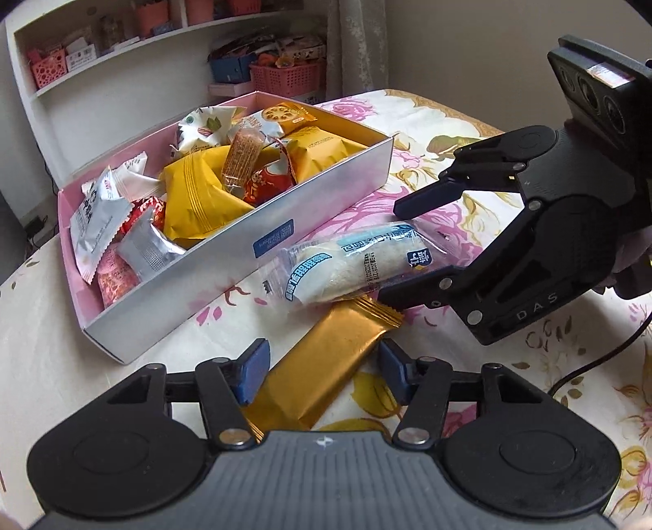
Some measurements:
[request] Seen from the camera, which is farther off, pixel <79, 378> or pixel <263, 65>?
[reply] pixel <263, 65>
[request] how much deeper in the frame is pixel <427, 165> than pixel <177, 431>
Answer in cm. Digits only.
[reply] 22.5
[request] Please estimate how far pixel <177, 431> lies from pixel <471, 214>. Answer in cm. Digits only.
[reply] 25.5
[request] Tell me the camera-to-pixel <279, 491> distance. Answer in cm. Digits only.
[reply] 4.5
